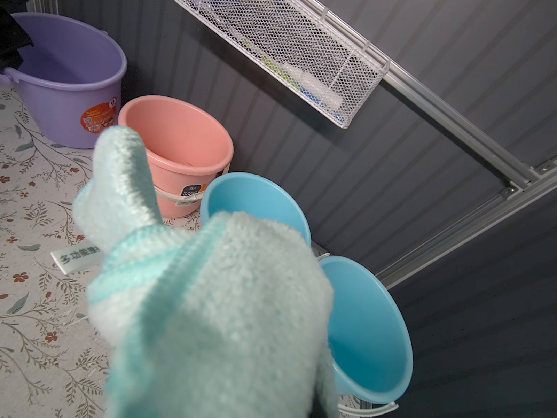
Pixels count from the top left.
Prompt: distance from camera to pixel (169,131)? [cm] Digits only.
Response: 56.5

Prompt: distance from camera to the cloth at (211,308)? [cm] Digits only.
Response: 5.1

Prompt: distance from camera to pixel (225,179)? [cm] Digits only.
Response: 45.3

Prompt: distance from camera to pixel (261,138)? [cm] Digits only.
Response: 65.3

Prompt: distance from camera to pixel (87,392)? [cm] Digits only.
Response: 33.2

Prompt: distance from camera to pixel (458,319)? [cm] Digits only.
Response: 49.5

